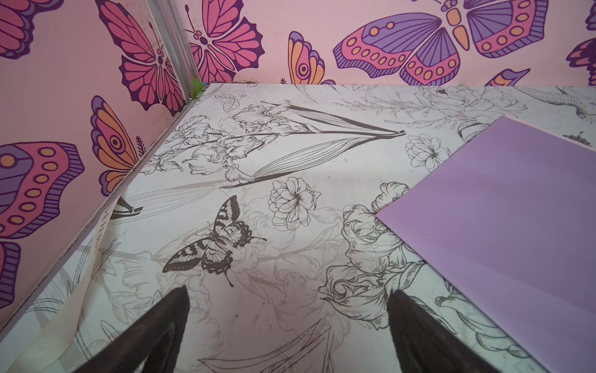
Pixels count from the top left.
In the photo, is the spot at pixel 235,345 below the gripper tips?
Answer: Yes
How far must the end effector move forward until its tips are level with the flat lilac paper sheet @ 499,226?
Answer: 9 centimeters
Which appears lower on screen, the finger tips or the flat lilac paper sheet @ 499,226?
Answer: The finger tips
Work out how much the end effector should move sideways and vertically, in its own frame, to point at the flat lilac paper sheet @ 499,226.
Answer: Right 19 centimeters, down 3 centimeters
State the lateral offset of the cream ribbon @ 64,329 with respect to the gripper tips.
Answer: Left 16 centimeters
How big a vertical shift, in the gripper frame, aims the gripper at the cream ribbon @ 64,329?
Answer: Down 8 centimeters
